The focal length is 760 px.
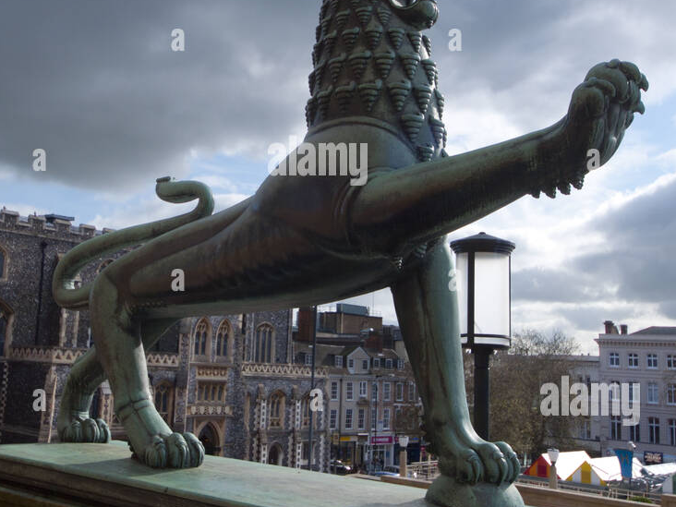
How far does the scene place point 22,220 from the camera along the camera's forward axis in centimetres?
3389

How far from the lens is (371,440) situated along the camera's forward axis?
4906 centimetres

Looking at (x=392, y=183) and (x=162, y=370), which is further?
(x=162, y=370)

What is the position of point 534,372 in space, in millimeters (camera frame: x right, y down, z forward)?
(10252, 6182, 40743)

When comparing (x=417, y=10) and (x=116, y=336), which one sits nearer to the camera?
(x=417, y=10)

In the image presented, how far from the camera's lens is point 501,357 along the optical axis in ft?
142

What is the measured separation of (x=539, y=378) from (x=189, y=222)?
128ft

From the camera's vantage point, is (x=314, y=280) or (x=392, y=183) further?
(x=314, y=280)

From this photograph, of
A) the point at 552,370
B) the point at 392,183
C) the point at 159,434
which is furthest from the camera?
the point at 552,370

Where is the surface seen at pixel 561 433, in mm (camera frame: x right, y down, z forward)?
(11012, 8851, 38743)

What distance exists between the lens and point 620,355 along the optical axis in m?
60.2

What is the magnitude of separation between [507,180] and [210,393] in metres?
36.5

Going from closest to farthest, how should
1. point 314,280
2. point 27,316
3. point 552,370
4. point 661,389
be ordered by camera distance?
point 314,280 < point 27,316 < point 552,370 < point 661,389

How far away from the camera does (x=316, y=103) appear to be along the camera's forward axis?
9.39 feet

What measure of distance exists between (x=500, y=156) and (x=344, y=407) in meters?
46.9

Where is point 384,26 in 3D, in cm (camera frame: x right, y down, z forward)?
(17, -84, 277)

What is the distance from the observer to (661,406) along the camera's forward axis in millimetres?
56405

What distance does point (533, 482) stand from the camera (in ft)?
59.2

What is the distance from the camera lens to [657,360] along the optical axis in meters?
58.0

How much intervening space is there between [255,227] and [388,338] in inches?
2107

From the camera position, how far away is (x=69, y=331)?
1332 inches

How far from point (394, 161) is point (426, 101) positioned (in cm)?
33

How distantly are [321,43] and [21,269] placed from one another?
34142 mm
